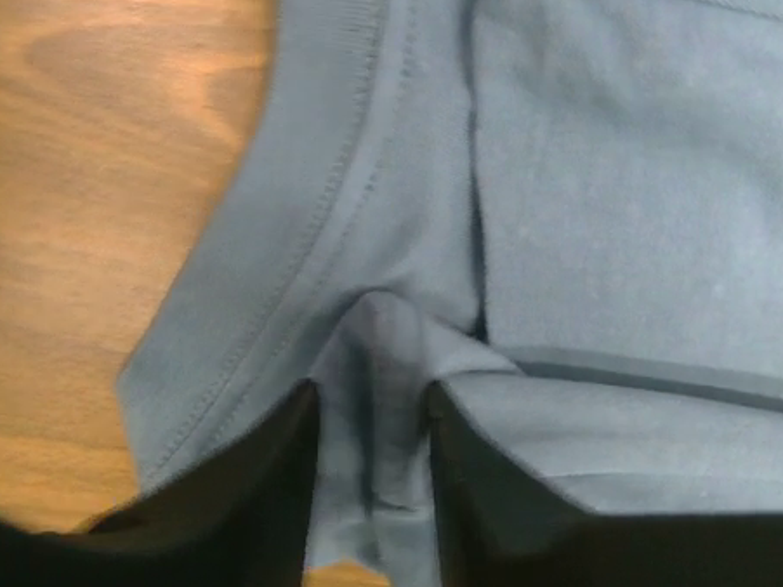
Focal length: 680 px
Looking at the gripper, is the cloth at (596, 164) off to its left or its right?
right
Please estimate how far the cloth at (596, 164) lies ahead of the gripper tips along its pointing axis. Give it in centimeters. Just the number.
4.1
